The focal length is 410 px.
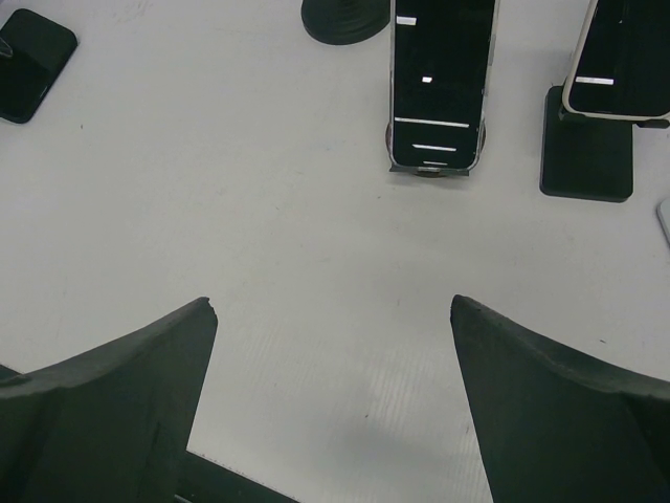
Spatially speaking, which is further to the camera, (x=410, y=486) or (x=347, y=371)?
(x=347, y=371)

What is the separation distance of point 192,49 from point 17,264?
32.0 cm

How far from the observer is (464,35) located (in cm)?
29.3

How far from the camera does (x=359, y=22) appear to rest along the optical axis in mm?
449

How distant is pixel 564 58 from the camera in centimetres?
40.1

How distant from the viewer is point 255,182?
414mm

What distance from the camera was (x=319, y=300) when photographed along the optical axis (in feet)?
1.169

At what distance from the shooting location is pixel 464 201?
1.197ft

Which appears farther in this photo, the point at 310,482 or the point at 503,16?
the point at 503,16

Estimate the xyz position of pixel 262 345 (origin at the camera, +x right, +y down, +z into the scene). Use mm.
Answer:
(-64, 76, 351)

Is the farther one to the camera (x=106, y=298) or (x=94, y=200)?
(x=94, y=200)

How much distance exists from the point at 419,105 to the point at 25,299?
0.428m

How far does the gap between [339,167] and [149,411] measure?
33.3 centimetres

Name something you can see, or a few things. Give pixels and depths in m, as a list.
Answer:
- square-based stand [587, 160]: 0.350 m

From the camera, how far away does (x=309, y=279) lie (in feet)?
1.198

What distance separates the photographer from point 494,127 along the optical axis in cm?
38.6

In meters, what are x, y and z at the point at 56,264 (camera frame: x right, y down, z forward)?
(-0.293, 0.008, 0.423)

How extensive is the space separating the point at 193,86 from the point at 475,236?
0.367 m
